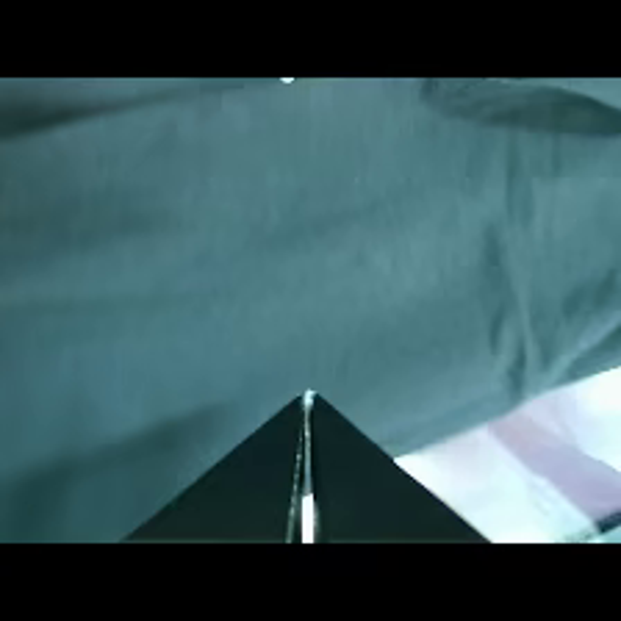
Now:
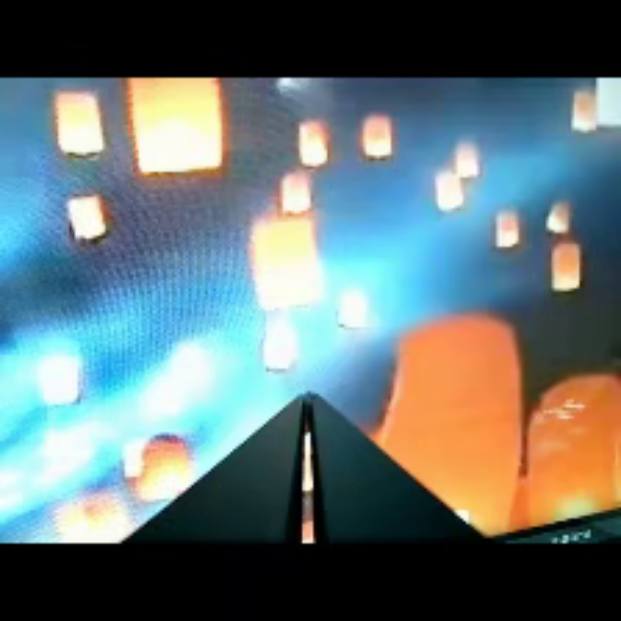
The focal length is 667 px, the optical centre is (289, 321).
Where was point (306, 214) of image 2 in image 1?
out of view
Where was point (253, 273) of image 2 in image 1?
out of view
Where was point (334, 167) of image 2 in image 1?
out of view
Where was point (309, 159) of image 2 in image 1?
out of view
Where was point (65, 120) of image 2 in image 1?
out of view
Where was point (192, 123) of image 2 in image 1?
out of view
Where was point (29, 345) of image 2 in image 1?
out of view
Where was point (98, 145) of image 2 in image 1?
out of view
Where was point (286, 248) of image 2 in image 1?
out of view
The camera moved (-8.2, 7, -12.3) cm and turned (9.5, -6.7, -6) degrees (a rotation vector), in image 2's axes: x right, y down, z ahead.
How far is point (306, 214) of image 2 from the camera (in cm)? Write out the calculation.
Match in image 1: out of view, so can't triangulate
Depth by eye ~ 30.7 cm
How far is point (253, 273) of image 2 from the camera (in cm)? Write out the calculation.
Match in image 1: out of view, so can't triangulate
Depth by eye ~ 30.6 cm
